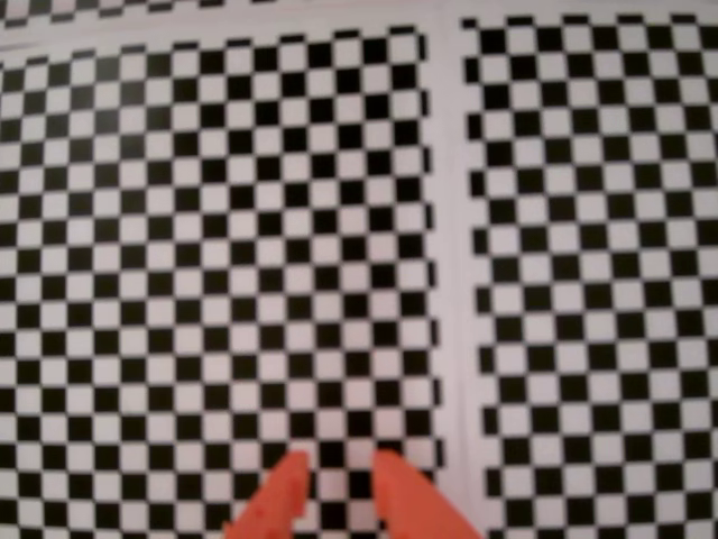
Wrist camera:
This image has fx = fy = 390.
| pixel (71, 378) depth (from camera) | 0.10 m |
| 3D dist pixel (460, 459) to pixel (615, 172) | 0.08 m |
| pixel (597, 258) depth estimate | 0.10 m |
| depth at pixel (18, 449) | 0.10 m |
| pixel (460, 459) distance from viewpoint | 0.10 m |
| pixel (465, 383) depth value | 0.10 m |
